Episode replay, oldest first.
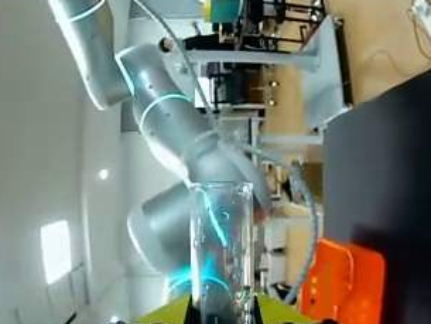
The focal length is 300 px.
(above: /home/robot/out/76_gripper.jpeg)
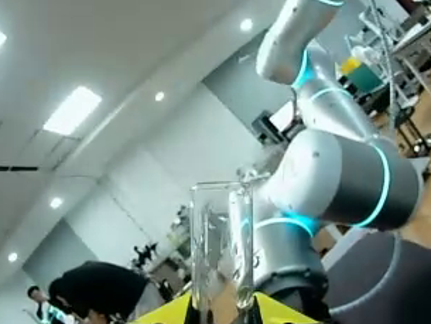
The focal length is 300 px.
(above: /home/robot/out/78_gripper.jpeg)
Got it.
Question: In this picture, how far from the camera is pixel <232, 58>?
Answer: Close to 5.22 m.

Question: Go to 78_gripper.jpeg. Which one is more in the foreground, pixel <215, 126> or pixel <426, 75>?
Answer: Pixel <426, 75>, by the look of it.

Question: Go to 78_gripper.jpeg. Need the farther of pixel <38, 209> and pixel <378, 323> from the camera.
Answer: Looks like pixel <38, 209>.

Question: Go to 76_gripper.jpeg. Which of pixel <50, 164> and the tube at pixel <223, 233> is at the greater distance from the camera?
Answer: Pixel <50, 164>, it's more distant.

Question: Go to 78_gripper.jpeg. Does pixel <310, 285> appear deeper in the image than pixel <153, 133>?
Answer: nope

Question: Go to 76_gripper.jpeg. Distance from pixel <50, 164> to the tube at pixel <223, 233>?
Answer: Estimated: 3.27 m.

